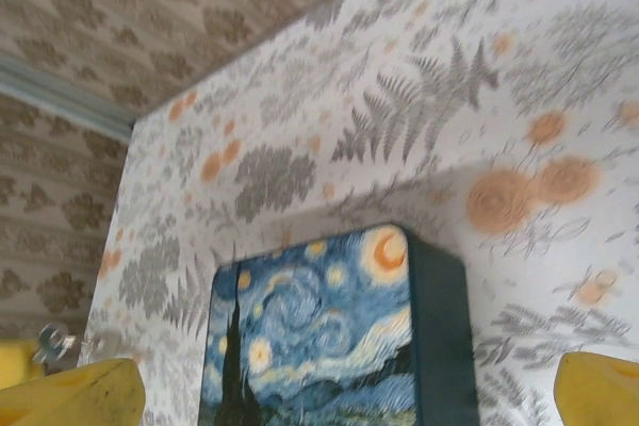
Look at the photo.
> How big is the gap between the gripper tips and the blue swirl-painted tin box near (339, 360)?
About 137 millimeters
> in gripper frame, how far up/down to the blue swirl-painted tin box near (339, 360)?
93 millimeters down
